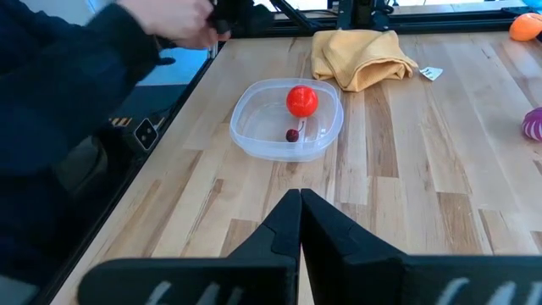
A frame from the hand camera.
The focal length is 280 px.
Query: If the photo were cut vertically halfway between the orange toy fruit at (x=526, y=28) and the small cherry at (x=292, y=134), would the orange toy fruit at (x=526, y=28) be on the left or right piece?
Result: right
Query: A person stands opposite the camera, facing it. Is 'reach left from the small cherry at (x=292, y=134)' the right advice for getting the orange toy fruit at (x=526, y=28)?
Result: yes
